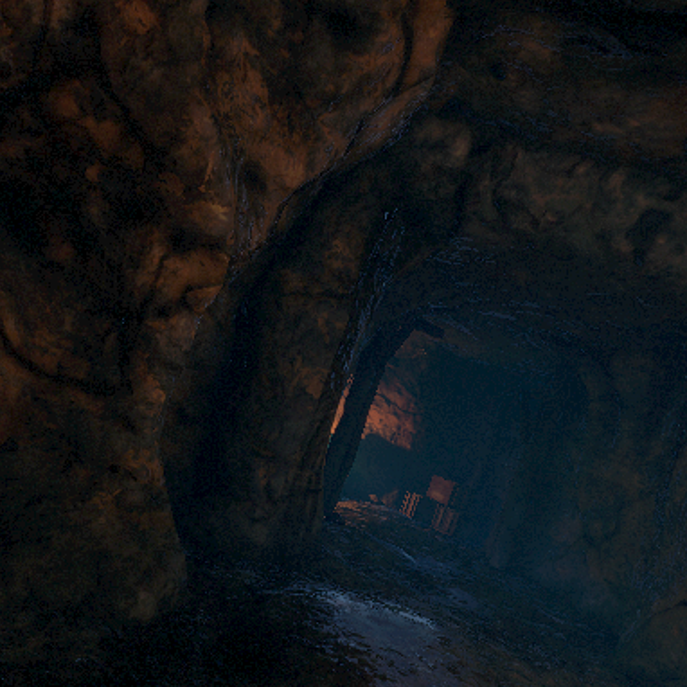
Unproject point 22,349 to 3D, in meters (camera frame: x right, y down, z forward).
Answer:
(-2.13, 0.05, 3.71)

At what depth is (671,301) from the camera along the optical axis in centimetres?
738

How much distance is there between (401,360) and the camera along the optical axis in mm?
15921

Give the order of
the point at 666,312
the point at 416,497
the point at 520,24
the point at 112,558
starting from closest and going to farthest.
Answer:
the point at 112,558
the point at 520,24
the point at 666,312
the point at 416,497

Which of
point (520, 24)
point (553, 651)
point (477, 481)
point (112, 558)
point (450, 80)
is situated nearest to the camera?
point (112, 558)

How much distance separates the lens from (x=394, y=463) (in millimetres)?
15625

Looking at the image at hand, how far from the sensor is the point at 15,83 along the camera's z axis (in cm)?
336

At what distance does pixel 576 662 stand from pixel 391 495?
8.78m

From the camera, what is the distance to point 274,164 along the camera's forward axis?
5.14 m

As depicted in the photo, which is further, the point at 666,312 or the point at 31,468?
the point at 666,312

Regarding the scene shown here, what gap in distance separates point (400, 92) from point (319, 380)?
290 cm

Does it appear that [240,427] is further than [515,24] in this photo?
Yes

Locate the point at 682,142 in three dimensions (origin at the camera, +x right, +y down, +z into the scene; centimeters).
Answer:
(315, -183, 578)

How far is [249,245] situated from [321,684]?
3363 mm

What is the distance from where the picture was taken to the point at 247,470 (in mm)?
6036

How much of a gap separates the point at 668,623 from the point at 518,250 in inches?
191

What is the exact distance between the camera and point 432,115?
6455mm

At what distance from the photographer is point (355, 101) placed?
5.08 m

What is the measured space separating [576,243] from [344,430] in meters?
5.44

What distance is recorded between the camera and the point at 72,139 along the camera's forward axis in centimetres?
371

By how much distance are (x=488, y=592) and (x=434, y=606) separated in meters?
2.51

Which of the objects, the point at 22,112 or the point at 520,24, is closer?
the point at 22,112

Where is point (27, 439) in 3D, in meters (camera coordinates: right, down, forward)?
(-2.07, 0.64, 3.62)
